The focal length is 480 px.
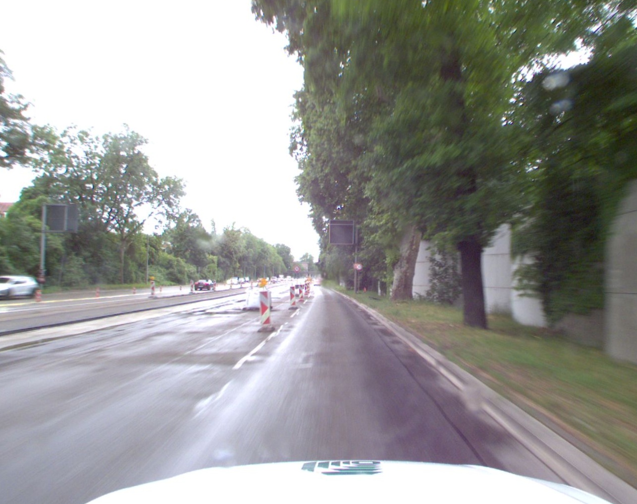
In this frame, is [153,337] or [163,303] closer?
[153,337]

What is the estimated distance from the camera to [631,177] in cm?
888

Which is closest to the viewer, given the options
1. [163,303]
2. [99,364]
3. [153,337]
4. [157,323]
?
[99,364]

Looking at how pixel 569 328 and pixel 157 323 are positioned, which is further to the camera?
pixel 157 323

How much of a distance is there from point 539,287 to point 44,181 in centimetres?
5100

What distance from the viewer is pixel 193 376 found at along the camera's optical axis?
7792mm

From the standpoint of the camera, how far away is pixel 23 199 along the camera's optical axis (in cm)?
4792

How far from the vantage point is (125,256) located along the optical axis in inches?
2448

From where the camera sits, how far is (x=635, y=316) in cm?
858

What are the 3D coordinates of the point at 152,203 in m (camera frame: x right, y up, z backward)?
(-19.28, 5.41, -56.99)

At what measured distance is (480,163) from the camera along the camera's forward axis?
45.1ft

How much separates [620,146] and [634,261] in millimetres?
2241

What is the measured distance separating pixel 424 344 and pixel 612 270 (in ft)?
13.2

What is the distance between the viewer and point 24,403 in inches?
110

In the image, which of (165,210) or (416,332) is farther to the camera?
(165,210)

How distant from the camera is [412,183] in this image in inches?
498

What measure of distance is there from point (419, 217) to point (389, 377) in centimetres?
629

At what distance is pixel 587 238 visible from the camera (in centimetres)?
1240

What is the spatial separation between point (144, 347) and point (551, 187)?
11.2 meters

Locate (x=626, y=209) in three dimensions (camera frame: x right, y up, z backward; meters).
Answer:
(5.82, 0.77, -8.98)

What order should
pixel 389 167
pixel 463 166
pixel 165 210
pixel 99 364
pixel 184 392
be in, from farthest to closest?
pixel 165 210 → pixel 389 167 → pixel 463 166 → pixel 99 364 → pixel 184 392

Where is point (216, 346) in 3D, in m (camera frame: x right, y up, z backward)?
(-2.40, -2.20, -11.30)

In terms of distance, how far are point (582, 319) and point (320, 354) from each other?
7.53 m
